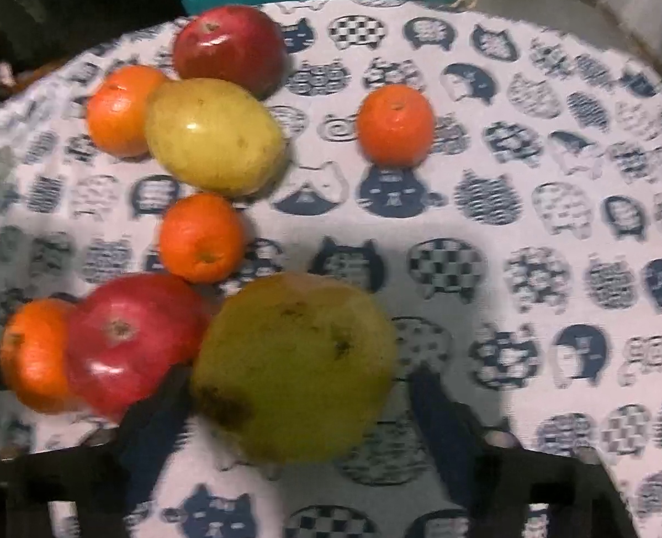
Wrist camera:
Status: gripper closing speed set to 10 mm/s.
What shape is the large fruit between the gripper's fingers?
Roughly round
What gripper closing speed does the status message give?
The gripper closing speed is set to 10 mm/s.
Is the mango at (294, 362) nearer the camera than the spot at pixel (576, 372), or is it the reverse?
The mango at (294, 362).
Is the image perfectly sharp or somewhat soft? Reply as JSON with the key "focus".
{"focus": "somewhat soft"}
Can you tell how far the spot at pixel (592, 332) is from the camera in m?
0.14 m.
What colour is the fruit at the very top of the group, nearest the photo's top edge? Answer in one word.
Red
